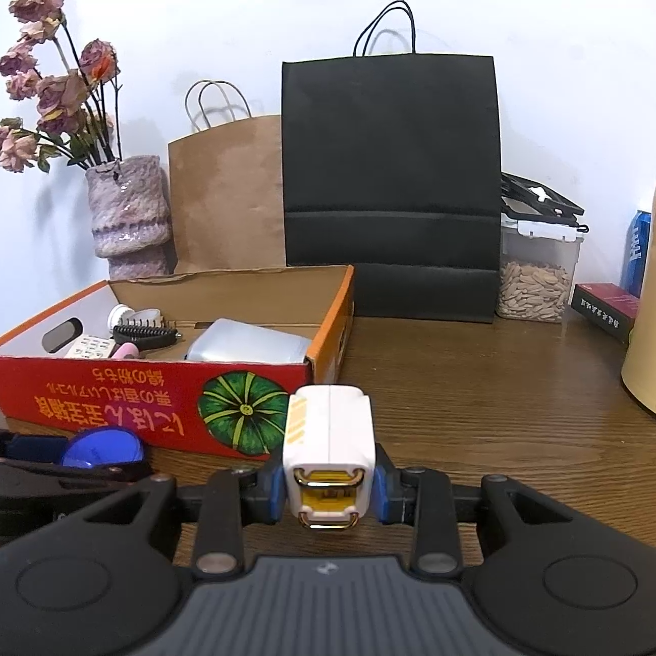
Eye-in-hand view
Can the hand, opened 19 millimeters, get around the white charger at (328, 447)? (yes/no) No
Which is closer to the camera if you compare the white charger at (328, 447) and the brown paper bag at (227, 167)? The white charger
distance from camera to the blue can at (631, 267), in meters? Around 0.413 meters
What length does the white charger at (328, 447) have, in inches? Around 2.1 inches
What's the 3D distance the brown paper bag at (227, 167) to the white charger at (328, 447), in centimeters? Around 46.8 centimeters
